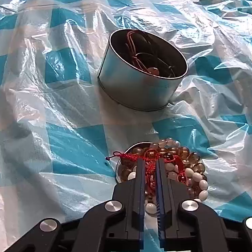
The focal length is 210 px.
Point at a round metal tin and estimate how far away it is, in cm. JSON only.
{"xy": [143, 73], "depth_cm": 20.1}
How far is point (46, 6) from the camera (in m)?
0.292
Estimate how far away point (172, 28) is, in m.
0.366
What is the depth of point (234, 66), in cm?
32.3
